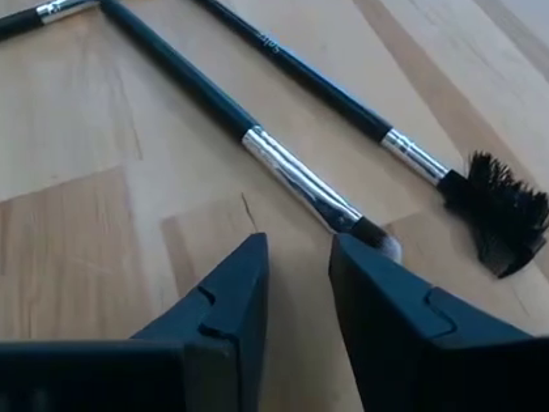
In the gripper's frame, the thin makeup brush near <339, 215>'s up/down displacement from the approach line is 8 millimeters up.
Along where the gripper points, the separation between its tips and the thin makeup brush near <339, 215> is 5 millimeters.
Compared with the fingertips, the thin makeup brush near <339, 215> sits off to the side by 9 millimeters right.
